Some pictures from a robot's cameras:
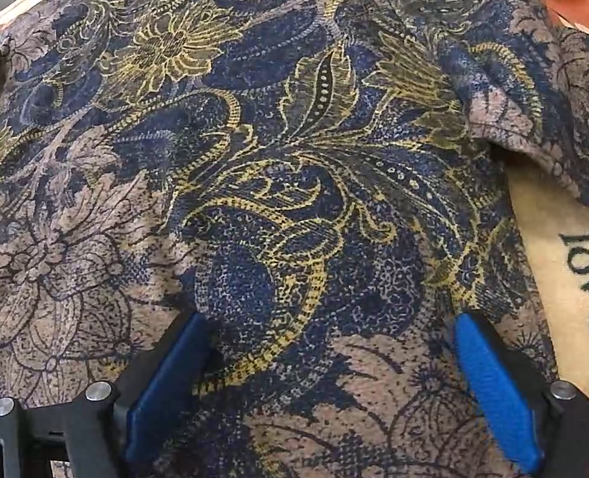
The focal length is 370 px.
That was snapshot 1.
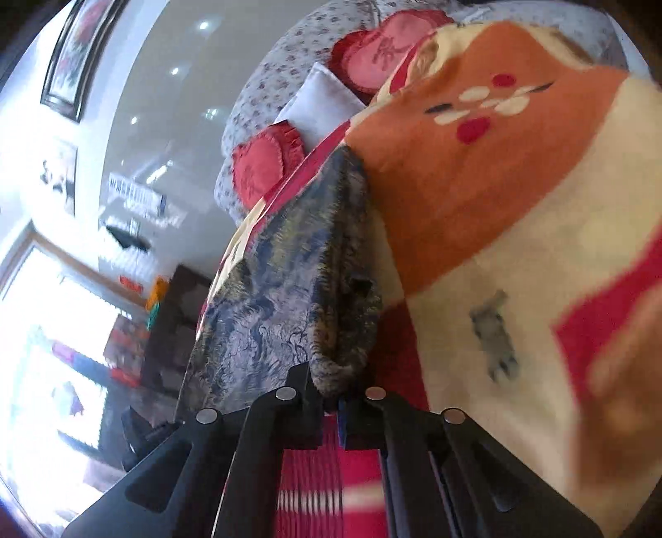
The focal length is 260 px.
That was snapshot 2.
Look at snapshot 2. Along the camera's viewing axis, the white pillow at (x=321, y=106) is 65.9 centimeters out.
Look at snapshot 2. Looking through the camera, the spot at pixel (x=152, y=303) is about 170.5 centimeters away.
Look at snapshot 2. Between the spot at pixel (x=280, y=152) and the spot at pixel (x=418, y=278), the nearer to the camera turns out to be the spot at pixel (x=418, y=278).
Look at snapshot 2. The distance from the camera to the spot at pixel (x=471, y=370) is 12.7 centimeters.
